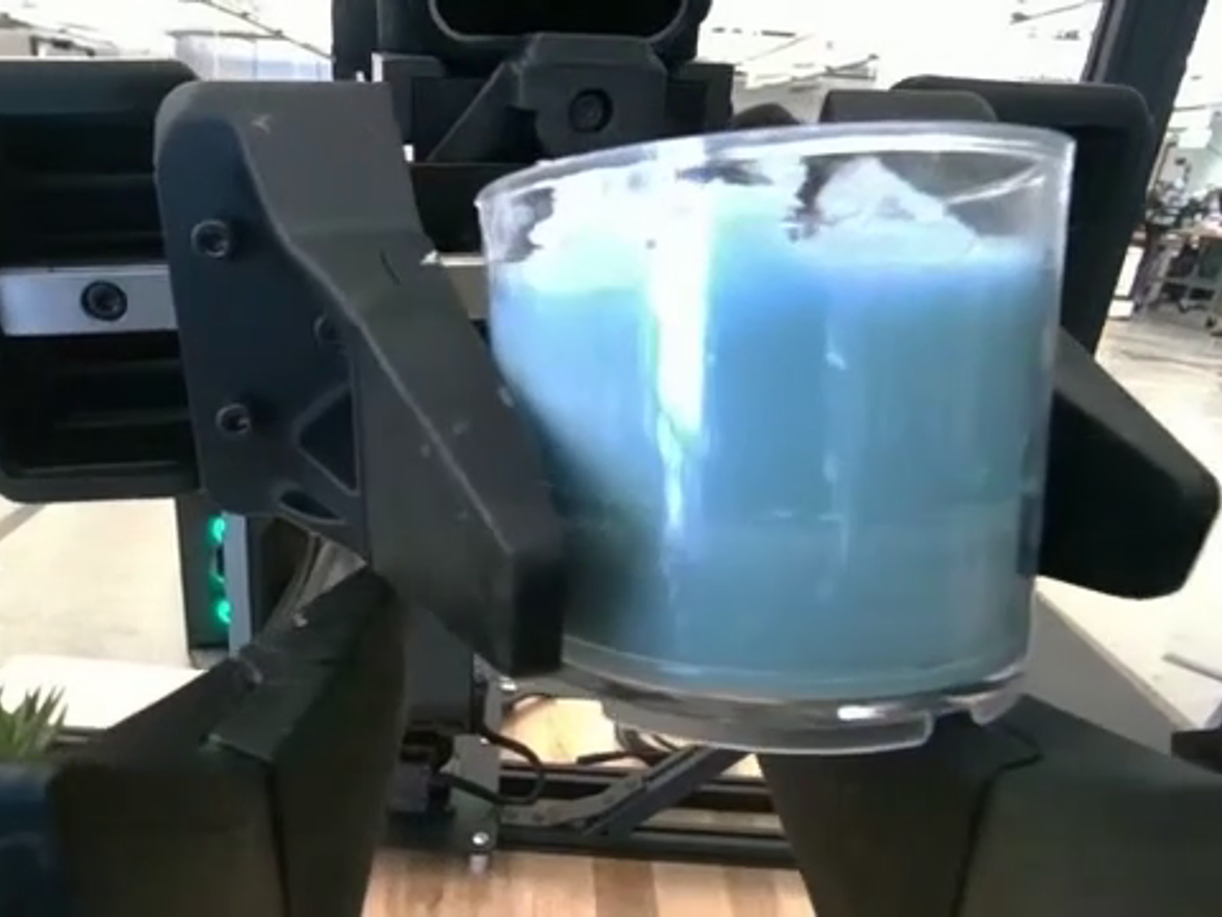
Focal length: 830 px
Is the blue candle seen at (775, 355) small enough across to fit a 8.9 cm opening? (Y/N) Y.
